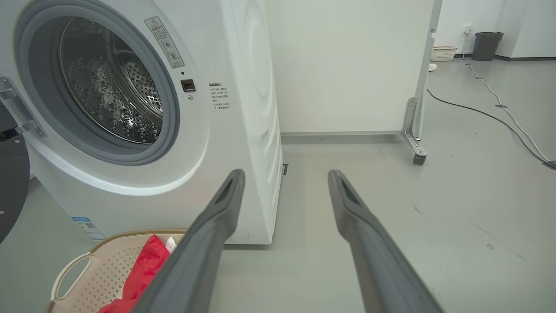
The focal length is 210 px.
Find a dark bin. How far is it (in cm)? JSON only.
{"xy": [487, 45], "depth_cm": 210.0}
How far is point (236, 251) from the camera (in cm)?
58.2
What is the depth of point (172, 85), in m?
0.363
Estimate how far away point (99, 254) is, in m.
0.470
